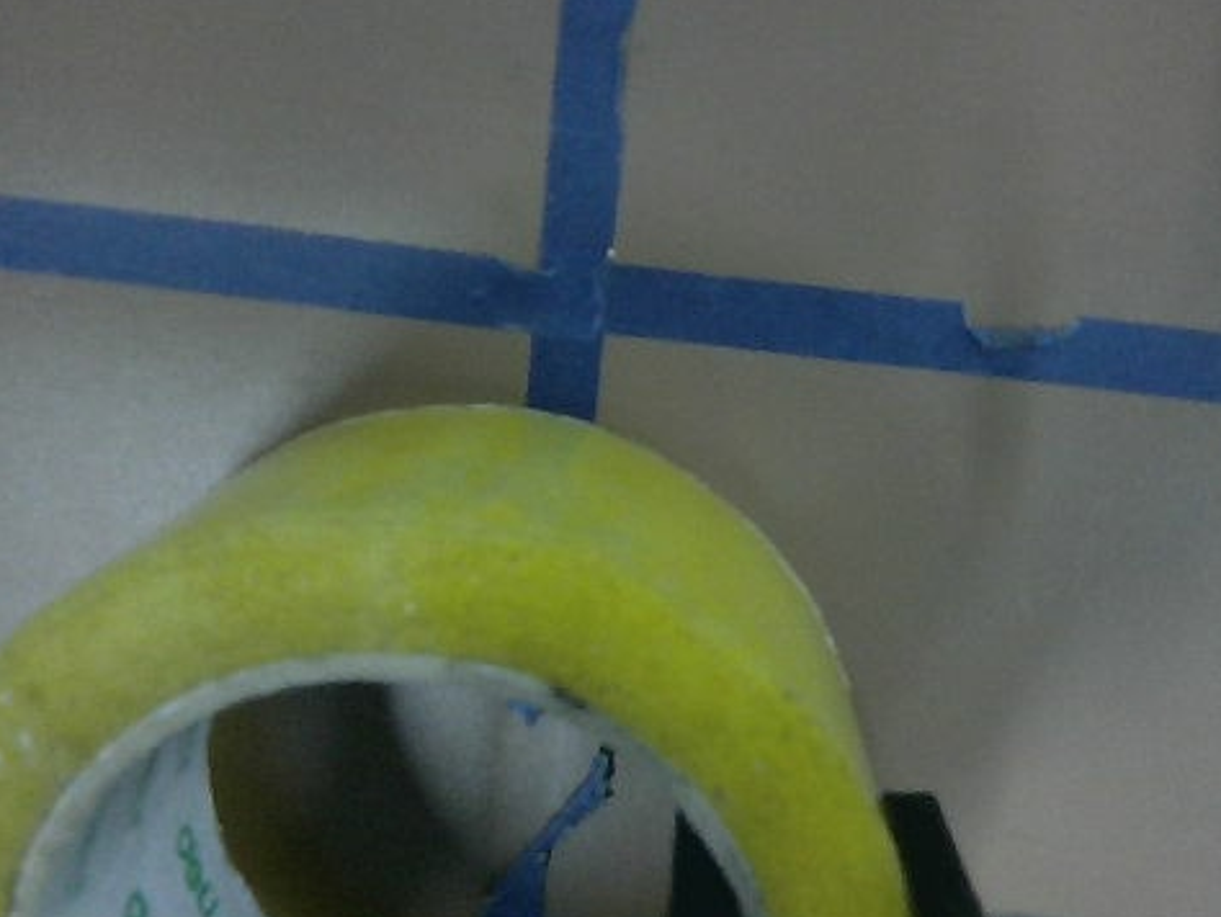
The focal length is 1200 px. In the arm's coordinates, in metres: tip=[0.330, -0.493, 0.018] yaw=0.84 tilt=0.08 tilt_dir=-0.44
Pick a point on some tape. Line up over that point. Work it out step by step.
Tape: at (521, 552)
Spot straight below the gripper: (807, 872)
Error right in the picture ≈ -0.029 m
Error up in the picture ≈ 0.056 m
Picture right, in the arm's axes = (cos(yaw), sin(yaw)) = (cos(0.84), sin(0.84)) = (0.667, 0.745)
Picture up, in the arm's axes = (-sin(yaw), cos(yaw)) = (-0.745, 0.667)
Move = error right × picture right + error up × picture up = -0.029 × (0.667, 0.745) + 0.056 × (-0.745, 0.667) = (-0.061, 0.016) m
New position = tip + move = (0.330, -0.493) + (-0.061, 0.016) = (0.269, -0.477) m
Length of the move = √((-0.061)² + 0.016²) = 0.063 m
Lined up to begin with (within 0.02 m)? 0.063 ≥ 0.02, so no
